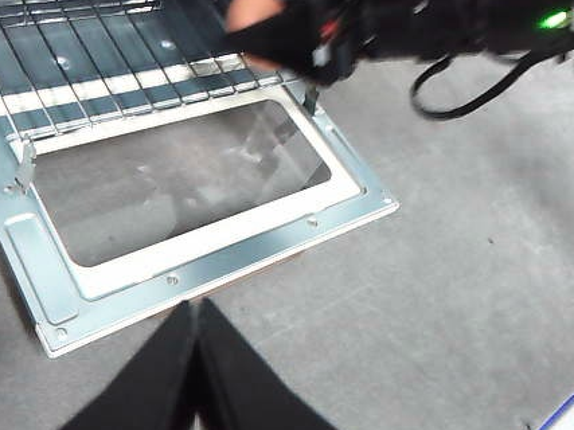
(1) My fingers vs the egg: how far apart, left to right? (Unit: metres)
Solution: Right 0.039 m
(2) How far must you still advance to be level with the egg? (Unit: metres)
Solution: 0.332 m
